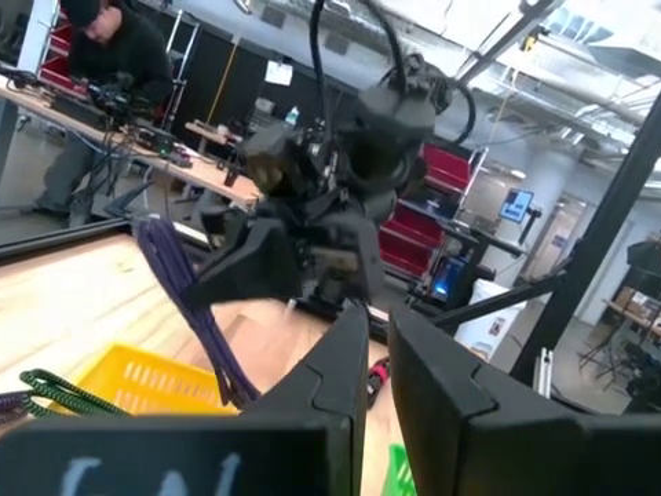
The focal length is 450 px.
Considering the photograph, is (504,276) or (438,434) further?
(504,276)

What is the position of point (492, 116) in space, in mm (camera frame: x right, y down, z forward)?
(1654, -1342, 4515)

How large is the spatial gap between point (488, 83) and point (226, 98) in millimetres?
2619

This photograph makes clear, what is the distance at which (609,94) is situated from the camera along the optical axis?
4177 mm

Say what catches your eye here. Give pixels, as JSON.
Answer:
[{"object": "person", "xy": [132, 53]}]

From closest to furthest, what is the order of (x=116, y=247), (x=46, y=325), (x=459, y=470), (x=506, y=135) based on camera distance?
(x=459, y=470)
(x=46, y=325)
(x=116, y=247)
(x=506, y=135)

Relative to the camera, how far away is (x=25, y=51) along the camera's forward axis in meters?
3.770

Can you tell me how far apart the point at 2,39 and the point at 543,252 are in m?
5.210

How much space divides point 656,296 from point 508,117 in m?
2.143

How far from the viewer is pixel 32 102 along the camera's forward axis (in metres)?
2.132

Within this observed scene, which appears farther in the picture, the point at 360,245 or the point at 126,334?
the point at 126,334

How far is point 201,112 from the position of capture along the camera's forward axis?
4.349 m

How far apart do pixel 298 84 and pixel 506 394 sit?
4676 mm

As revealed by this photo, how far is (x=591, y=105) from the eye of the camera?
432.4 centimetres

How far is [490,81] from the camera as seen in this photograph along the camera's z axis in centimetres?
448.0

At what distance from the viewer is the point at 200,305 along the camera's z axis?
29.6 centimetres

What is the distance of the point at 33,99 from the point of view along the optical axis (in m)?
2.197

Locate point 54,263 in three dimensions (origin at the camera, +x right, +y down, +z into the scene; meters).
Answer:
(-0.353, 0.020, 0.573)
